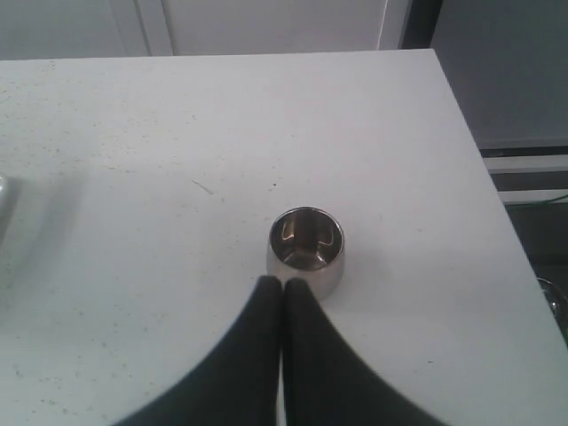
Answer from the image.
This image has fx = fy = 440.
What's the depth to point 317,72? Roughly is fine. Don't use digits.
sixty-six centimetres

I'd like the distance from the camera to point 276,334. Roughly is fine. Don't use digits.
nine centimetres

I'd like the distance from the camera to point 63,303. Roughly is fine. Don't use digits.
forty-three centimetres

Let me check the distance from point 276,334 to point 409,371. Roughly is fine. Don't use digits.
thirty-four centimetres

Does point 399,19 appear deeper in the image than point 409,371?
yes

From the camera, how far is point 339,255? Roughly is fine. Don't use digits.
thirty-eight centimetres

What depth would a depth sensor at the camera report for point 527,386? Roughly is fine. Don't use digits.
thirty-seven centimetres

